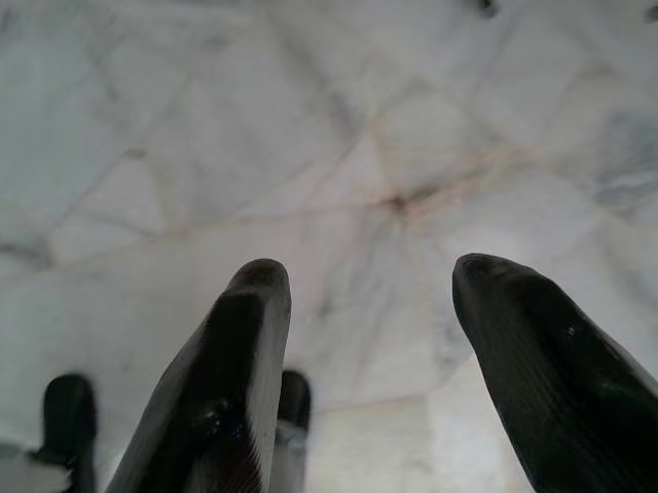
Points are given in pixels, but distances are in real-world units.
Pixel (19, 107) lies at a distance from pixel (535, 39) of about 1005 millimetres.
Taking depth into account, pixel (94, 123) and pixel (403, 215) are 600 millimetres apart.
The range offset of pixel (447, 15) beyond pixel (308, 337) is 172 millimetres.
